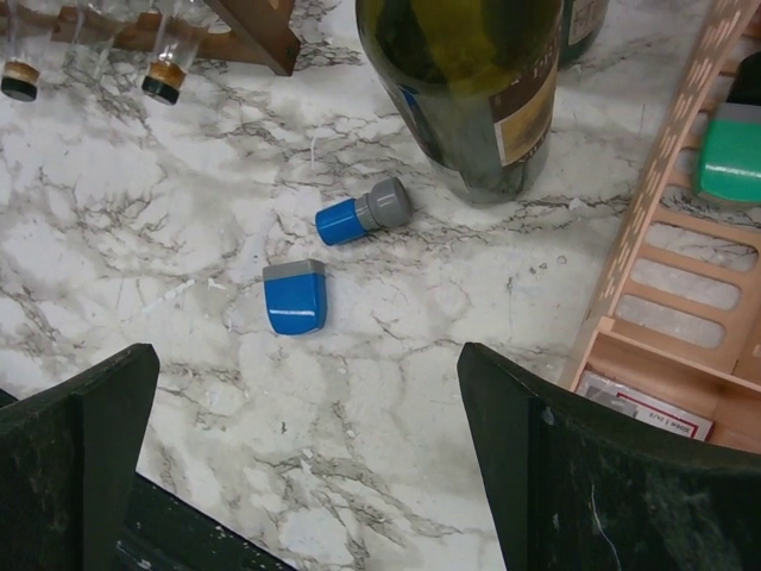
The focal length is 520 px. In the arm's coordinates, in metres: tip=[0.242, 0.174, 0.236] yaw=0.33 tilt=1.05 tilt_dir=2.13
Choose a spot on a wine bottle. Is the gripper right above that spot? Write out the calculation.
Wine bottle: at (463, 54)
Going straight down, the gripper lands at: (441, 356)
Error right in the image ≈ 0.044 m
Error up in the image ≈ 0.100 m
Image right, in the arm's axes = (cos(yaw), sin(yaw)) = (cos(0.33), sin(0.33)) = (0.946, 0.324)
Image up, in the arm's axes = (-sin(yaw), cos(yaw)) = (-0.324, 0.946)
Move = error right · image right + error up · image up = 0.044 · (0.946, 0.324) + 0.100 · (-0.324, 0.946) = (0.009, 0.109) m
New position = tip + move = (0.242, 0.174) + (0.009, 0.109) = (0.251, 0.283) m
Length of the move = √(0.009² + 0.109²) = 0.109 m
Lined up (within 0.02 m)? 0.109 ≥ 0.02, so no
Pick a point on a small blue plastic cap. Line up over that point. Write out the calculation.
Small blue plastic cap: at (340, 228)
Going straight down, the gripper lands at: (441, 356)
Error right in the image ≈ -0.063 m
Error up in the image ≈ 0.089 m
Image right, in the arm's axes = (cos(yaw), sin(yaw)) = (cos(0.33), sin(0.33)) = (0.946, 0.324)
Image up, in the arm's axes = (-sin(yaw), cos(yaw)) = (-0.324, 0.946)
Move = error right · image right + error up · image up = -0.063 · (0.946, 0.324) + 0.089 · (-0.324, 0.946) = (-0.088, 0.064) m
New position = tip + move = (0.242, 0.174) + (-0.088, 0.064) = (0.154, 0.238) m
Length of the move = √((-0.088)² + 0.064²) = 0.109 m
Lined up already (within 0.02 m)? 0.109 ≥ 0.02, so no
